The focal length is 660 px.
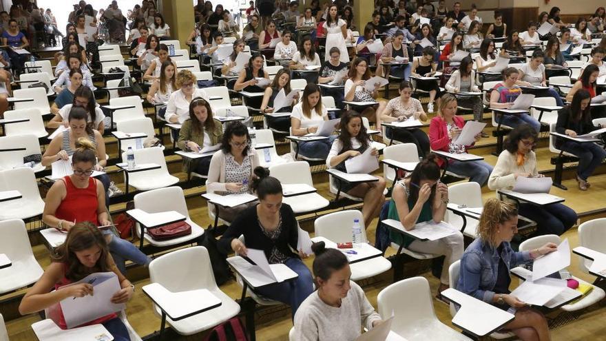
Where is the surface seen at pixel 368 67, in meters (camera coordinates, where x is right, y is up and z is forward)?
(0.79, 1.25, 8.01)

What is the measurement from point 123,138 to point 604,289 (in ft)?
13.7

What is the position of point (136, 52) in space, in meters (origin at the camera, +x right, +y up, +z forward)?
(-2.74, 1.94, 10.80)

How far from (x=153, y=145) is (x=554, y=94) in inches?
211

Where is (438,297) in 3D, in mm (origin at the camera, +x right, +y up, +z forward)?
(930, -876, 4527)

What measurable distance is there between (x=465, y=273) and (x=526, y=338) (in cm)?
47

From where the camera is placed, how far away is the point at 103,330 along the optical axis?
3188 mm

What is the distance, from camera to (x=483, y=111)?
27.7ft

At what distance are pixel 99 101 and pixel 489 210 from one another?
265 inches

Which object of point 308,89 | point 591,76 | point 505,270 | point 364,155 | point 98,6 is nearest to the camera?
point 505,270

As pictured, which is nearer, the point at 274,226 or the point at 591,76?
the point at 274,226

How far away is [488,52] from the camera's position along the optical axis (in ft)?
32.5

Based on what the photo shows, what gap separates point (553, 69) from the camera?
33.0 ft

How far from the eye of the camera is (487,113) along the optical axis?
31.4 ft

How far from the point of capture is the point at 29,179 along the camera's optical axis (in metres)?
5.26

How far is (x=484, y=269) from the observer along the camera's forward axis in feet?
12.2

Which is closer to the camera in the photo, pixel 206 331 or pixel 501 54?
pixel 206 331

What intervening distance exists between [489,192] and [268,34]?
5.73 meters

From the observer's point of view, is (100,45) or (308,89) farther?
(100,45)

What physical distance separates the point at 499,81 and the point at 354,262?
225 inches

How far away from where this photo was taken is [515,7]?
52.2ft

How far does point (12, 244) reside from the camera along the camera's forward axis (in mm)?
4297

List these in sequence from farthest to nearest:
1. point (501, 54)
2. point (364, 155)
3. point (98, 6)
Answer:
point (98, 6)
point (501, 54)
point (364, 155)
